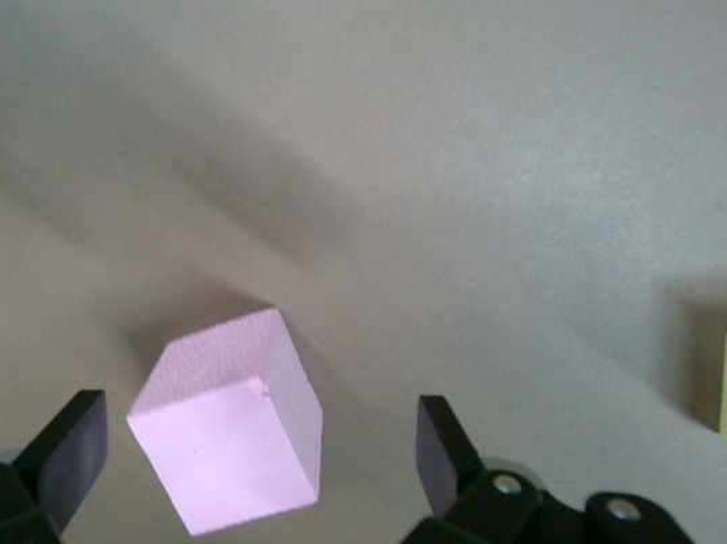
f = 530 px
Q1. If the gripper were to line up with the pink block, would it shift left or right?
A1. Left.

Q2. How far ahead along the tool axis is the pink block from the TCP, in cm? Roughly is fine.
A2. 4 cm.

